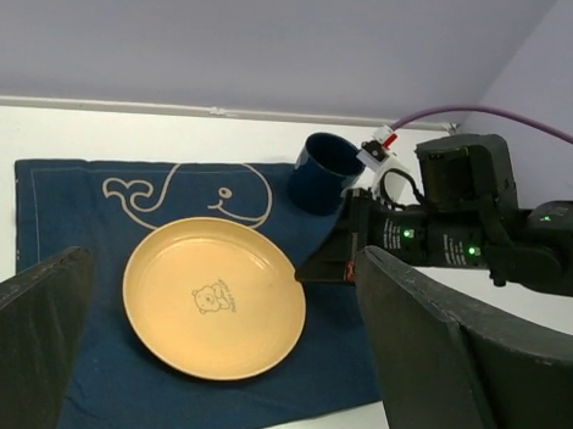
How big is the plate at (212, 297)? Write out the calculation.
Physical size ≈ 20.2 cm
Opposite edges: (123, 298), (304, 298)
Size in the image = 304 − 123 = 181 px
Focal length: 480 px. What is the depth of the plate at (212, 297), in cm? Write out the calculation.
Depth = focal length × physical size ÷ size in the image = 480 × 20.2 ÷ 181 = 53.6 cm
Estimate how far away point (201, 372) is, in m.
0.459
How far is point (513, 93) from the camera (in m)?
0.902
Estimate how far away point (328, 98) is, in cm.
85.6
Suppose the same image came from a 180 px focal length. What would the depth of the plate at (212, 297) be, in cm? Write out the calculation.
Depth = focal length × physical size ÷ size in the image = 180 × 20.2 ÷ 181 = 20.1 cm
